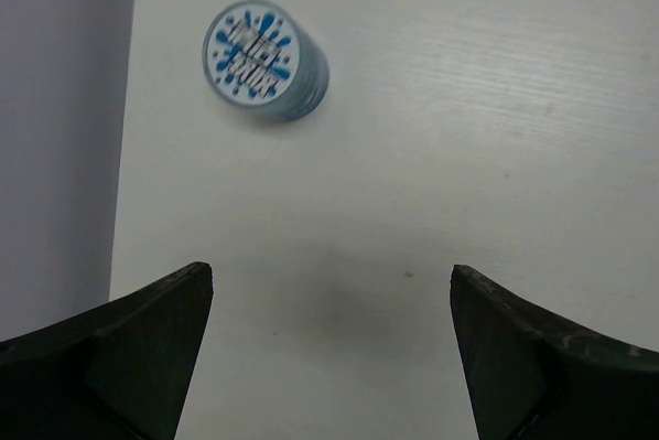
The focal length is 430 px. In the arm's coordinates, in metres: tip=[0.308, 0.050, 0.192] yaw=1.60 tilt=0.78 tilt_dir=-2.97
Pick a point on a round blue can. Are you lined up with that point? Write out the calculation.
Round blue can: at (266, 66)
Where the gripper would land, going straight down: (374, 220)
Error right in the image ≈ -0.058 m
Error up in the image ≈ 0.098 m
Image right, in the arm's axes = (cos(yaw), sin(yaw)) = (cos(1.60), sin(1.60)) = (-0.029, 1.000)
Image up, in the arm's axes = (-sin(yaw), cos(yaw)) = (-1.000, -0.029)
Move = error right × image right + error up × image up = -0.058 × (-0.029, 1.000) + 0.098 × (-1.000, -0.029) = (-0.096, -0.061) m
New position = tip + move = (0.308, 0.050) + (-0.096, -0.061) = (0.212, -0.011) m
Length of the move = √((-0.096)² + (-0.061)²) = 0.114 m
Lined up (within 0.02 m)? 0.114 ≥ 0.02, so no
